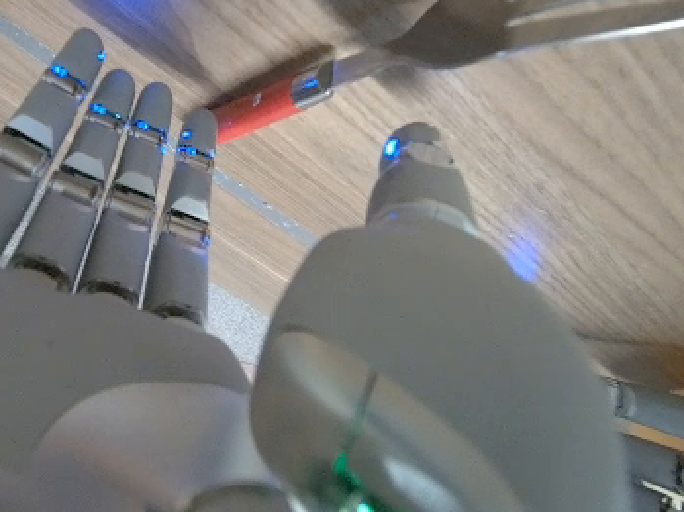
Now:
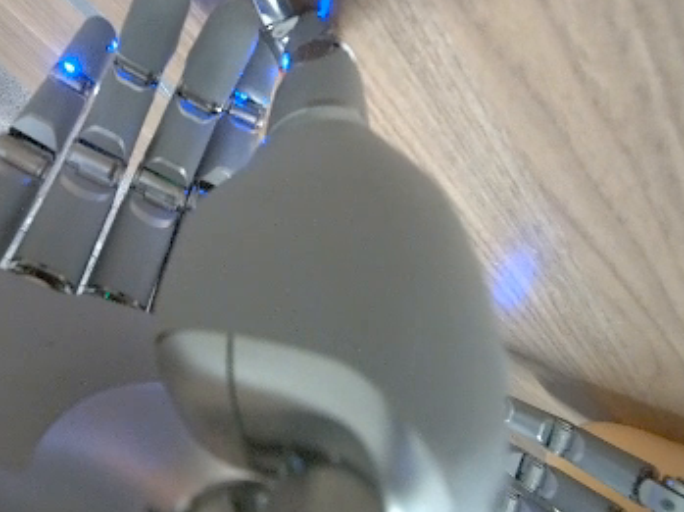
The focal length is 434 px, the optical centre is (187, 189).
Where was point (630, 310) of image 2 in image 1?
[650, 250]
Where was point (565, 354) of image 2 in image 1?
[603, 317]
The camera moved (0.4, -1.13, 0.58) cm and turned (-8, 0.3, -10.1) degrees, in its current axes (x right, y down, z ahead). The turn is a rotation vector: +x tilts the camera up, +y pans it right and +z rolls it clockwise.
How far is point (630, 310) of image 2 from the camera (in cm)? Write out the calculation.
Match in image 1: (650, 250)
Lens distortion: small, but non-square pixels can throw off triangulation
Estimated depth ≈ 13.9 cm
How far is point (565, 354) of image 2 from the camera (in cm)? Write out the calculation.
Match in image 1: (603, 317)
Lens distortion: small, but non-square pixels can throw off triangulation
Estimated depth ≈ 18.9 cm
